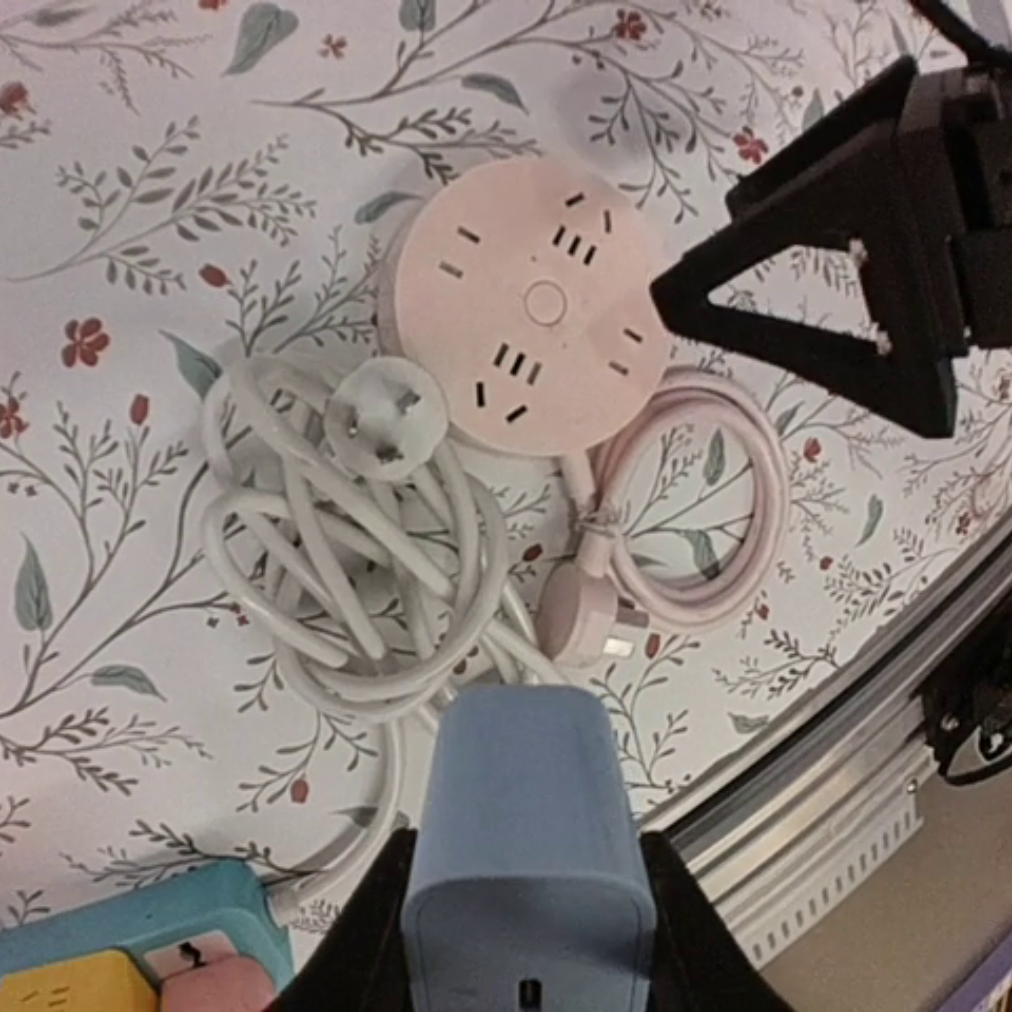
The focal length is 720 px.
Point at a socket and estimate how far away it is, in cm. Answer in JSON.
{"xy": [517, 285], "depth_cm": 22.2}
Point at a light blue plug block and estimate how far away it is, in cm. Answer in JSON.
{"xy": [530, 907], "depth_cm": 6.9}
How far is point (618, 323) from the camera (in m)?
0.238
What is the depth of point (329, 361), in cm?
23.1
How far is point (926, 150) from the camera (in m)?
0.104
